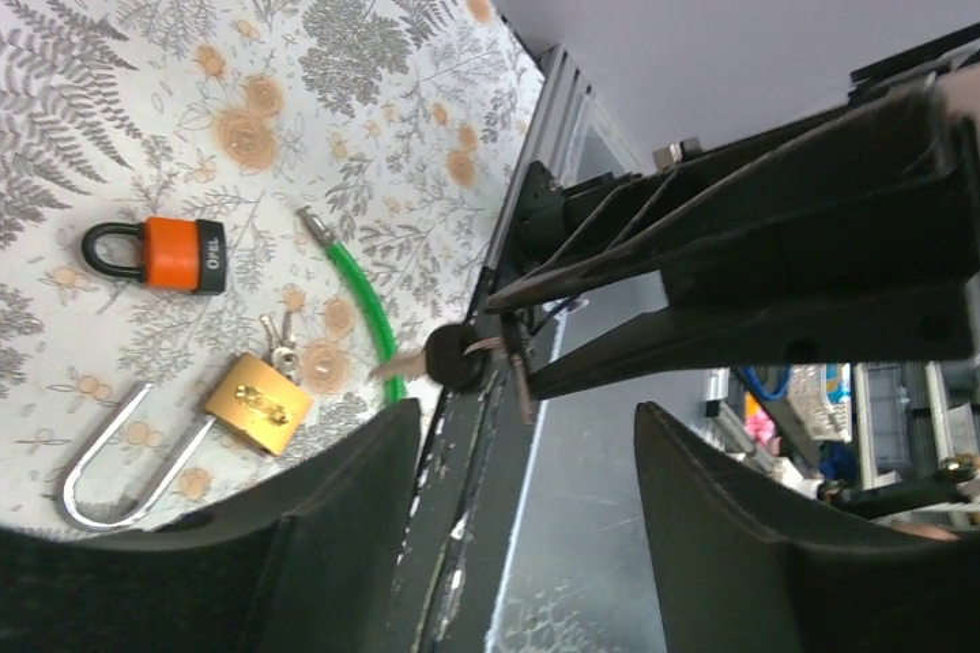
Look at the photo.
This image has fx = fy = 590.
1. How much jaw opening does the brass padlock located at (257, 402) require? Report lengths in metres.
roughly 0.057 metres
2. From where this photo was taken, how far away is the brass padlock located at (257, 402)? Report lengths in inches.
roughly 14.6 inches
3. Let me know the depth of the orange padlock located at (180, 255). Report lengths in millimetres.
roughly 346 millimetres
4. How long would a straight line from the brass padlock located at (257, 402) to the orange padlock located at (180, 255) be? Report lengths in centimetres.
roughly 10.0 centimetres
